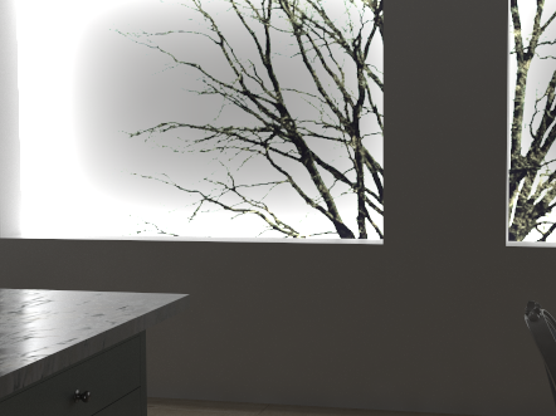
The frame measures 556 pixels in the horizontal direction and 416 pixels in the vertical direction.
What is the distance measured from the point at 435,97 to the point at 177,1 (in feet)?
4.51

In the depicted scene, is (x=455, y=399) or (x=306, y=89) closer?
(x=455, y=399)

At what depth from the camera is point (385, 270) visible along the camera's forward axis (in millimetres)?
4597

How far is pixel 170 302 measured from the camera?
2.76m

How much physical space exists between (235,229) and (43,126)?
1.08 metres

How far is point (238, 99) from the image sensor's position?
5.12 m

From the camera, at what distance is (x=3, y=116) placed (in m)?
5.03

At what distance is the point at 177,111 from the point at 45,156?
71 centimetres

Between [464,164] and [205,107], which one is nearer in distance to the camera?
[464,164]

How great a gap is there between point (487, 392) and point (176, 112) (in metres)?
1.90

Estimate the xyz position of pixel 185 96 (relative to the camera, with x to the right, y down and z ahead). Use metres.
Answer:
(-0.43, -0.52, 5.18)

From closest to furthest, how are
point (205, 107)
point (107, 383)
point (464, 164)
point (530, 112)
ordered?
point (107, 383) < point (464, 164) < point (530, 112) < point (205, 107)

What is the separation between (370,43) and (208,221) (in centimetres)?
111

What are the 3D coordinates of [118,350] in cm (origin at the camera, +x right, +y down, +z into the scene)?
(-38, 34, 267)

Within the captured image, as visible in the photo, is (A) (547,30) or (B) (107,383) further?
(A) (547,30)

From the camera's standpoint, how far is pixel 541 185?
4825 millimetres

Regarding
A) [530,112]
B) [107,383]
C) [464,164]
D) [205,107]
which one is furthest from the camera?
[205,107]

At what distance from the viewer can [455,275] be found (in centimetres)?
453

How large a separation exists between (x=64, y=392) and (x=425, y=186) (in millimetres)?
2457

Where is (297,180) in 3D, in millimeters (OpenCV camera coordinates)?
(88, -126, 5080)

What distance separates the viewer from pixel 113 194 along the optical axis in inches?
209

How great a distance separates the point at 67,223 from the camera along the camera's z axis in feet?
17.6

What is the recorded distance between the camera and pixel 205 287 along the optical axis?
4787 millimetres
